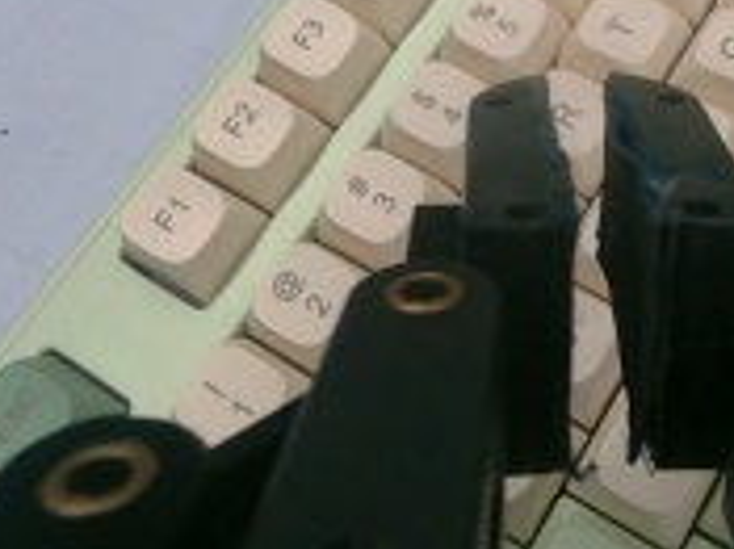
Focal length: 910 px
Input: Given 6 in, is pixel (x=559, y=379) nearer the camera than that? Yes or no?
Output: yes
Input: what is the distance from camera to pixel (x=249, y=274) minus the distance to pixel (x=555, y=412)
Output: 3 in
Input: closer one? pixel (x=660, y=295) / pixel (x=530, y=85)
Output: pixel (x=660, y=295)
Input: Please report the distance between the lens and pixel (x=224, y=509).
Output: 3 in
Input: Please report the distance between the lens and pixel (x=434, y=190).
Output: 6 in
